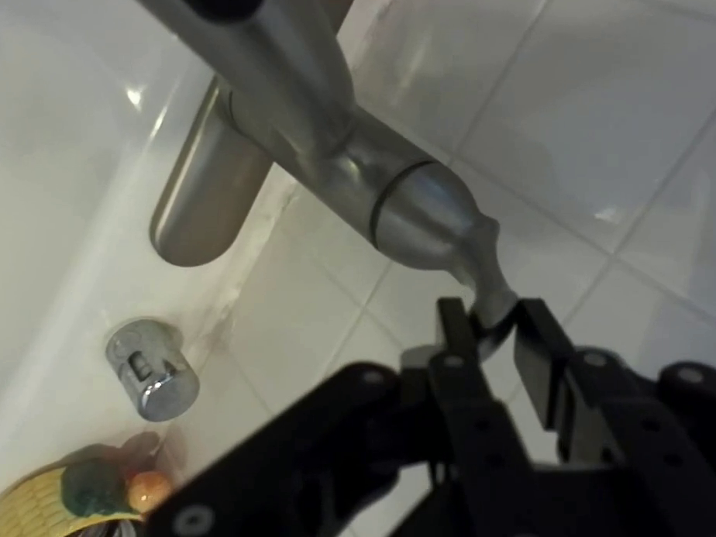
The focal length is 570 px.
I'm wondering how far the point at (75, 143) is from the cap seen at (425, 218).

25.8 centimeters

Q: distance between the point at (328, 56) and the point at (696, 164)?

17.3 centimeters

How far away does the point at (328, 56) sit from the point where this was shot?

18.0 centimeters

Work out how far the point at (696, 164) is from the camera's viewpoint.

24.5 centimeters

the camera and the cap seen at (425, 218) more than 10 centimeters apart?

Yes

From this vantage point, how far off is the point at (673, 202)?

24.9 centimeters

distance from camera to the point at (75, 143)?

38.0 centimeters

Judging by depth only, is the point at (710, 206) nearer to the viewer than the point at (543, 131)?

Yes

